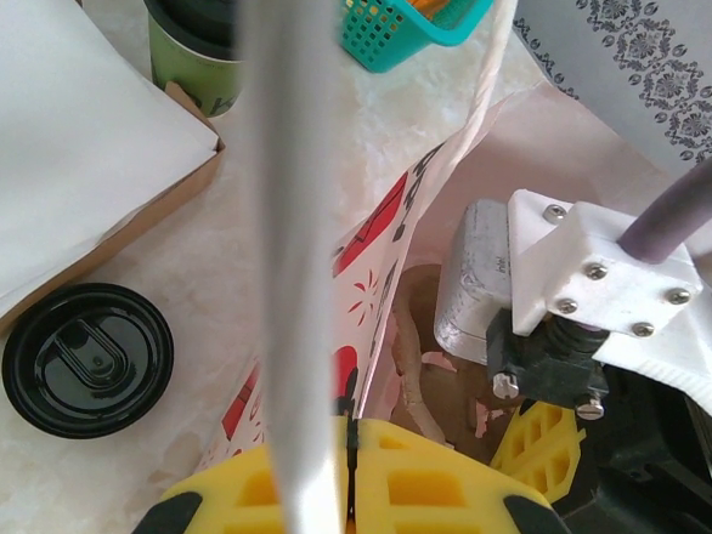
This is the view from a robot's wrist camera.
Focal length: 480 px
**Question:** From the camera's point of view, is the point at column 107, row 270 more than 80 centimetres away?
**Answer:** no

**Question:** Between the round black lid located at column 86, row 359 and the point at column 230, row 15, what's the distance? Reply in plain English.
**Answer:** Roughly 22.3 centimetres.

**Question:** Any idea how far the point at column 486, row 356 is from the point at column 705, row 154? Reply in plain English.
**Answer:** I'd say 66.1 centimetres.

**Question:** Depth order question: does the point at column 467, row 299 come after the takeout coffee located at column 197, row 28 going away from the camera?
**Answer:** no

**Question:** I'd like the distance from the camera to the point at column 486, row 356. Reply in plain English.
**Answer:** The camera is 10.9 centimetres from the point at column 486, row 356.

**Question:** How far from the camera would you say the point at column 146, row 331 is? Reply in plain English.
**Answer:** Approximately 30.3 centimetres.

